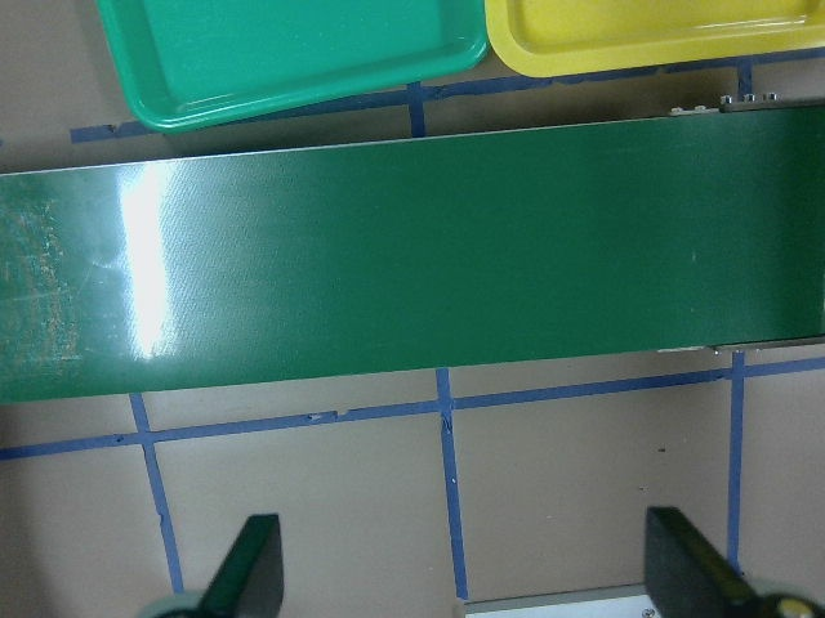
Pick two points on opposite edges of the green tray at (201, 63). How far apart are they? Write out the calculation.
True span ≈ 23.5 cm
Opposite edges: (116, 66), (471, 66)
Span in pixels = 471 - 116 = 355 px
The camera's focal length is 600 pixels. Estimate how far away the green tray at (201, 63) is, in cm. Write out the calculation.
Distance from the camera = focal length · true span / span in pixels = 600 · 23.5 / 355 = 39.7 cm
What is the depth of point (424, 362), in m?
0.40
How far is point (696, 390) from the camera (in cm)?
48.5
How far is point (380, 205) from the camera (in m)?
0.38
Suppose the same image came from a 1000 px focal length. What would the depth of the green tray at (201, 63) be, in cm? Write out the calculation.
Distance from the camera = focal length · true span / span in pixels = 1000 · 23.5 / 355 = 66.2 cm
